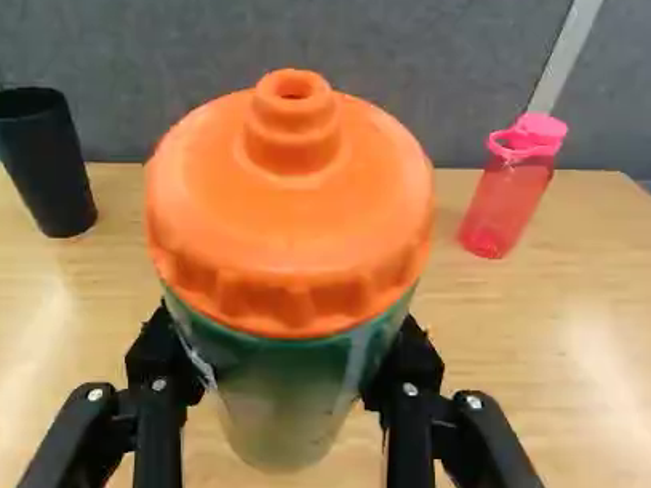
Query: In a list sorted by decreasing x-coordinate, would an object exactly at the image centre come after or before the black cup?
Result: before
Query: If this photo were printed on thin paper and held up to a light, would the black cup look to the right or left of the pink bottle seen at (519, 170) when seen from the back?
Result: right
